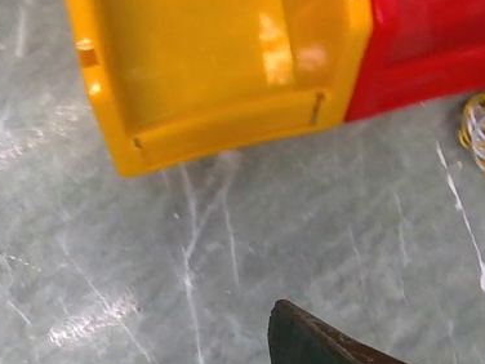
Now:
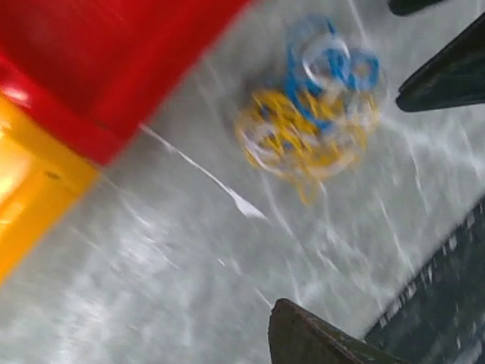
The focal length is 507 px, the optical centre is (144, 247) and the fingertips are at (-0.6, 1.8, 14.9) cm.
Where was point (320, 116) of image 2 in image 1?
out of view
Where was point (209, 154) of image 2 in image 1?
[484, 225]
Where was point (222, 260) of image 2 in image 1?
[443, 316]
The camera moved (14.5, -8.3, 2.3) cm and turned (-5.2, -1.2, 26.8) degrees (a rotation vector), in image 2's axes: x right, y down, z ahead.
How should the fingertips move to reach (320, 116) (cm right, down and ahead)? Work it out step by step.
In image 1: out of view, so can't triangulate
Depth: about 23.7 cm
Right of the camera = (x - centre x) * depth / focal length = (320 - 144) * 23.7 / 507 = 8.2 cm
Down from the camera = (y - centre y) * depth / focal length = (116 - 247) * 23.7 / 507 = -6.1 cm
From the fingertips = (right, down, depth) - fingertips = (8.2, -6.1, 23.7) - (-0.6, 1.8, 14.9) = (8.8, -7.9, 8.8) cm
Is that point where the fingertips would close? no
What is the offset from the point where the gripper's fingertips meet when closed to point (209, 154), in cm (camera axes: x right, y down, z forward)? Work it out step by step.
In image 1: (484, 225)
Lens distortion: small
Corrected for the turn = (484, 225) rotated by (5.2, 1.2, -26.8) degrees = (448, 20)
Shift in x = 448 - 209 = 239 px
Pixels from centre = 448 - 144 = 304 px
Depth = (focal length * move right - pixels from centre * move ahead) / shift = (507 * 14.5 - 304 * 2.3) / 239 = (7351.5 - 699.2) / 239 = 6652.3 / 239 = 27.8 cm
Right of the camera = (x - centre x) * depth / focal length = (209 - 144) * 27.8 / 507 = 3.6 cm
Down from the camera = (y - centre y) * depth / focal length = (154 - 247) * 27.8 / 507 = -5.1 cm
From the fingertips = (right, down, depth) - fingertips = (3.6, -5.1, 27.8) - (-0.6, 1.8, 14.9) = (4.2, -6.9, 12.9) cm
Is that point where the fingertips would close? no
